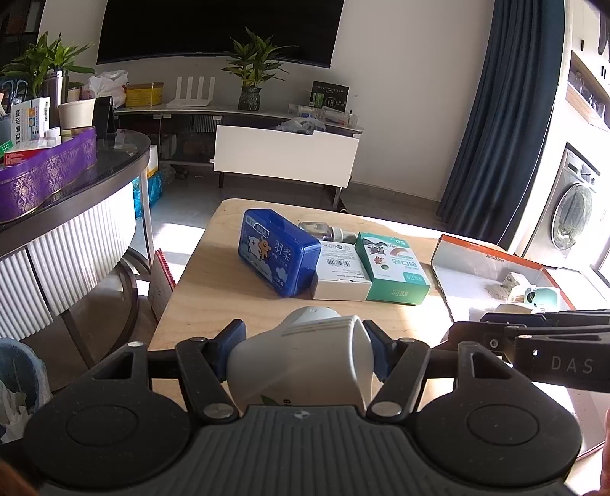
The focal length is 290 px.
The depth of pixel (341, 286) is 246 millimeters.
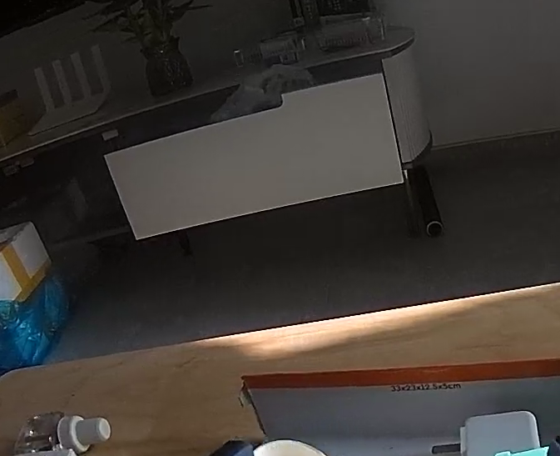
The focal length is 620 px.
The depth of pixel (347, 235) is 1444 millimeters.
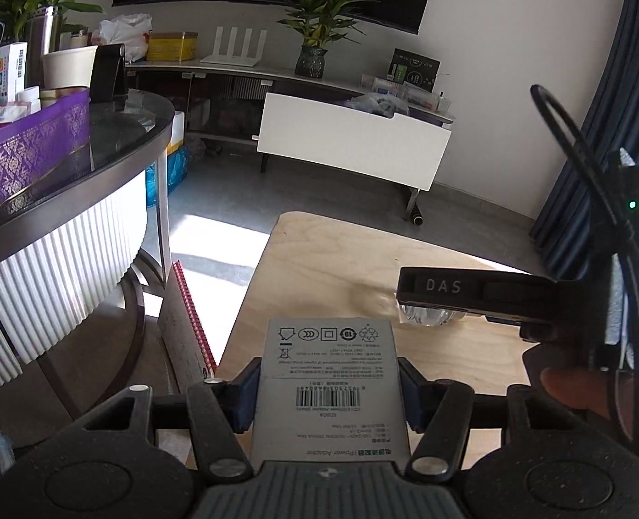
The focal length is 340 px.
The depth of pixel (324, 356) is 122 millimeters.
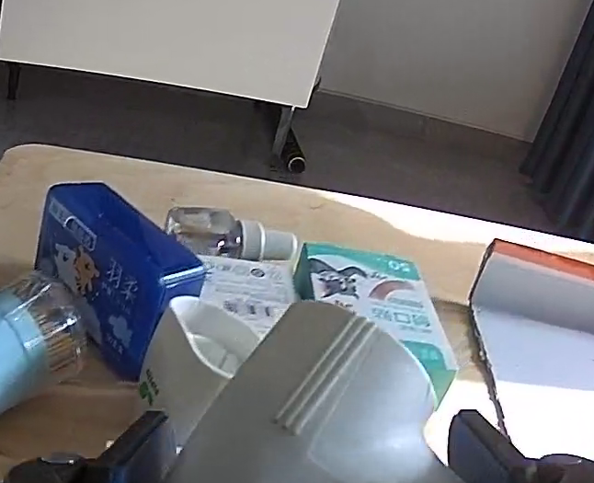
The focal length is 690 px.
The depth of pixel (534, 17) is 1445 millimeters.
